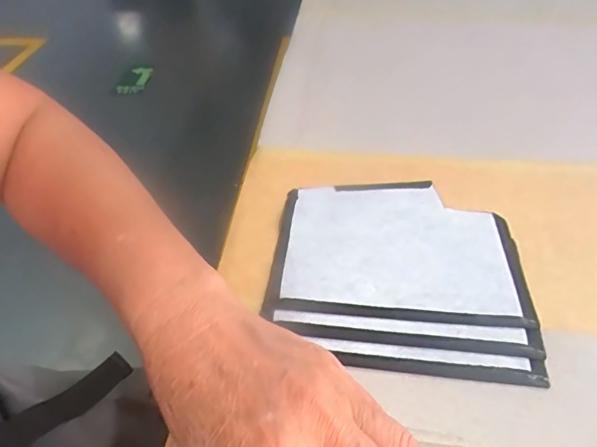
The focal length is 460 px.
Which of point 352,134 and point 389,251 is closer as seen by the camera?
point 389,251

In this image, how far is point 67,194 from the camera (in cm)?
27.5

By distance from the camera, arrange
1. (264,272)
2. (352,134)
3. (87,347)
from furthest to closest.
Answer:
(352,134)
(87,347)
(264,272)

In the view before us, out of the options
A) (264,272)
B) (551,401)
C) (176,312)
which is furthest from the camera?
(264,272)

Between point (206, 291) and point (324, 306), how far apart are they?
9.4 cm

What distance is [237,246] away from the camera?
34.3 cm

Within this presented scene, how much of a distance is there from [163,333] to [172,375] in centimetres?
2.1

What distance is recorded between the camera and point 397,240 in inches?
13.71

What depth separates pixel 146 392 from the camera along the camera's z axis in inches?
16.12

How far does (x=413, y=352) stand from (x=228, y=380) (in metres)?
0.131

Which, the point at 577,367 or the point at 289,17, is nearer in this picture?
the point at 577,367

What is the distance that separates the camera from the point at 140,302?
0.223m

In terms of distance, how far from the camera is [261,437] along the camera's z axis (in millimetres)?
179

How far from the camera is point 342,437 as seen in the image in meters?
0.185

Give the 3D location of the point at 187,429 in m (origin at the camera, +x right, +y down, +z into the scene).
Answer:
(-0.047, 0.087, 0.196)

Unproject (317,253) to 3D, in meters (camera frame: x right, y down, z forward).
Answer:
(0.014, 0.022, 0.338)

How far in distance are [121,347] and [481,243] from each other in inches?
12.69

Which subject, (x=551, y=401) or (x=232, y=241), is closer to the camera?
(x=551, y=401)

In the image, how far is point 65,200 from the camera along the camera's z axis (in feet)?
0.899

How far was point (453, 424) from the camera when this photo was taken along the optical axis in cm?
24.9

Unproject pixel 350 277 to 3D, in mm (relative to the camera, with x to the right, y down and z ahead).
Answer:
(36, 38, 320)

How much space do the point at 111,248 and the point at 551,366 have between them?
10.18 inches

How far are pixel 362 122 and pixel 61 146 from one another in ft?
2.198
